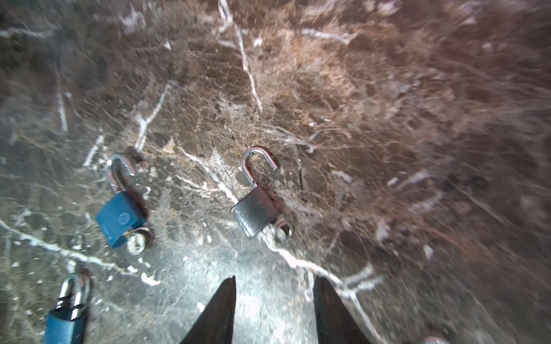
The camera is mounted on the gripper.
Q1. Of the small black padlock located at (256, 211) and the key located at (137, 241), which one is closer to the gripper's fingertips?
(a) the small black padlock
(b) the key
A1. a

Q2. right or left: where does the blue padlock located at (120, 218) have to go to get to the small black padlock located at (256, 211)?
(a) right
(b) left
A2. a

Q3. If the camera-carrying gripper advances 20cm, do the fingertips travel past the point even with the blue padlock located at (120, 218)?
(a) No
(b) Yes
A3. b

